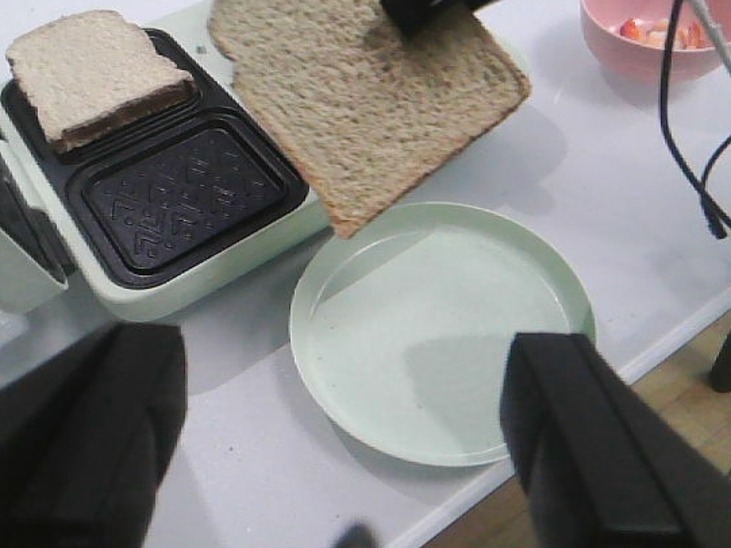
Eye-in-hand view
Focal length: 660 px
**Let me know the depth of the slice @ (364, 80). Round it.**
around 29 cm

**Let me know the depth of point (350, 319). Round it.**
around 43 cm

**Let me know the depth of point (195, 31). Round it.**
around 53 cm

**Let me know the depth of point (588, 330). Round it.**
around 41 cm

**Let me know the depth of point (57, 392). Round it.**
around 8 cm

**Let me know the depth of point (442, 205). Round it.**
around 46 cm

